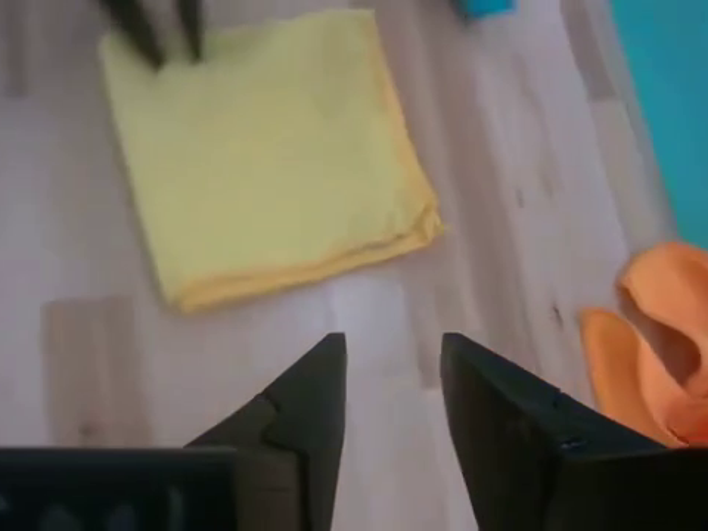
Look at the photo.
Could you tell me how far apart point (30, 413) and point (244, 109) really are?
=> Approx. 0.177 m.
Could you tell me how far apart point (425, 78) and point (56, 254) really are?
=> Approx. 0.233 m.
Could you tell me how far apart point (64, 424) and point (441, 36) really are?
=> Approx. 0.311 m.
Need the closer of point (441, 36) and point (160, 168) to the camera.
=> Point (160, 168).
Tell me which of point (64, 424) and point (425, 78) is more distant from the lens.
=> Point (425, 78).
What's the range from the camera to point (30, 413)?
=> Approx. 0.195 m.
